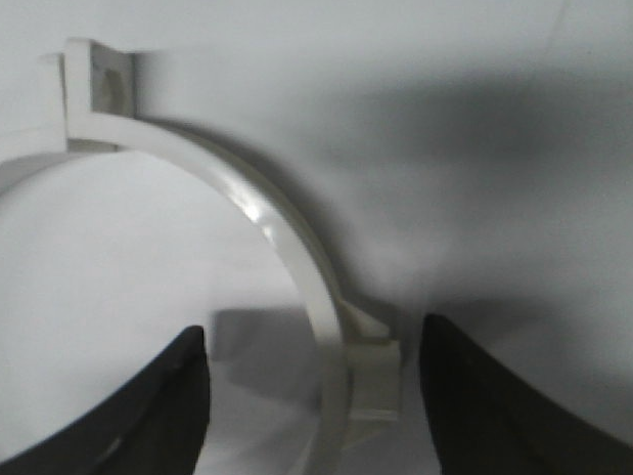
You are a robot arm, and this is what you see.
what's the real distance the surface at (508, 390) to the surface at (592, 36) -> 80 mm.
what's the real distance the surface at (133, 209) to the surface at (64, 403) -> 55 mm.
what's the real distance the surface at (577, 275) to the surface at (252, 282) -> 77 mm.
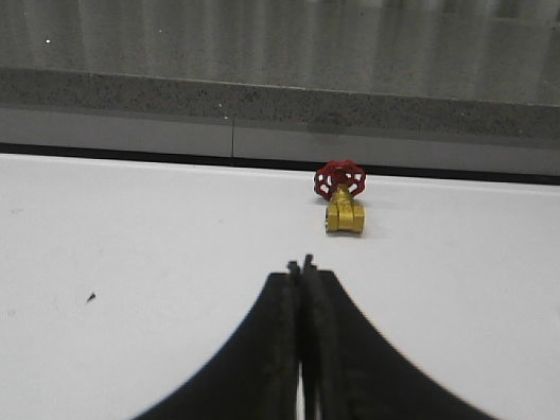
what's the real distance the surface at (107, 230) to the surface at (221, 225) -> 99 mm.
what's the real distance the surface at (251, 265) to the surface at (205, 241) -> 54 mm.
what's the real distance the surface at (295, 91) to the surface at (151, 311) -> 278 mm.
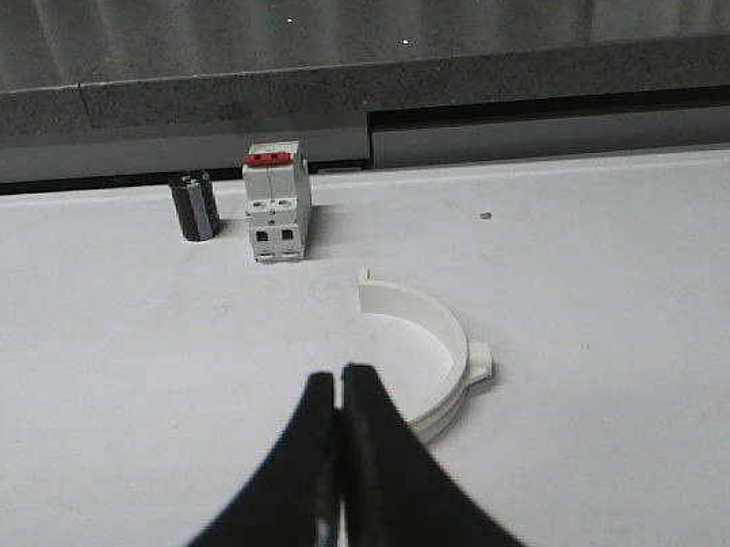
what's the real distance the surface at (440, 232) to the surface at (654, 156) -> 203 mm.
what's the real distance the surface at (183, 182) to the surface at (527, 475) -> 313 mm.
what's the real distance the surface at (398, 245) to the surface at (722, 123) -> 294 mm.
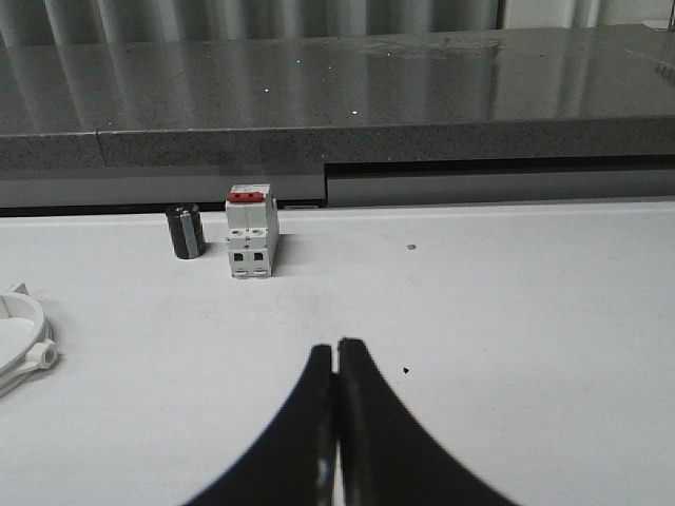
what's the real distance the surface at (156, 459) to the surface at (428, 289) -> 243 mm.
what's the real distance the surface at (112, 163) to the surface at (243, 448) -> 358 mm.
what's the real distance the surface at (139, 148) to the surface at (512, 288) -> 385 mm.
